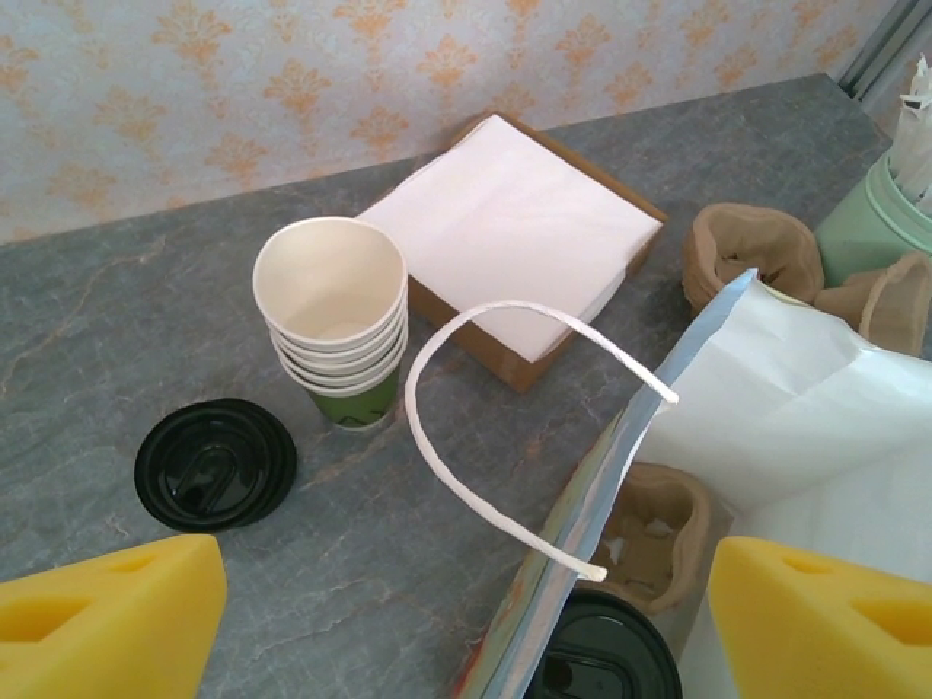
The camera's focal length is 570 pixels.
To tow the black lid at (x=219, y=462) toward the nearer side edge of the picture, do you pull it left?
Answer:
Yes
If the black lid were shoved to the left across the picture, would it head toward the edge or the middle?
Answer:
The edge
